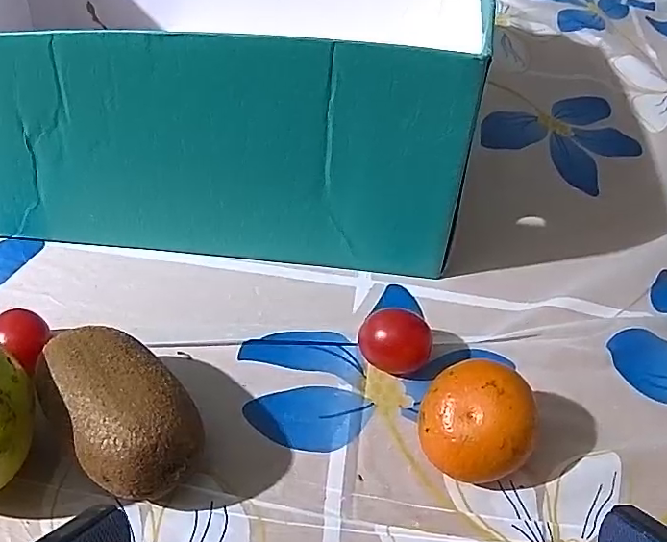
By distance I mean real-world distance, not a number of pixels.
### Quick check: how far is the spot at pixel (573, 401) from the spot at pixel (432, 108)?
Estimated: 12.7 cm.

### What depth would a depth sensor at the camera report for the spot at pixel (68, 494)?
The spot at pixel (68, 494) sits about 23.2 cm away.

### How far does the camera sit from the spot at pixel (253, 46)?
Around 24.0 cm.

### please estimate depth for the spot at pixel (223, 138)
Its depth is about 26.9 cm.

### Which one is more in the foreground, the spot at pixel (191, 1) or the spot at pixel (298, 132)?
The spot at pixel (298, 132), by the look of it.

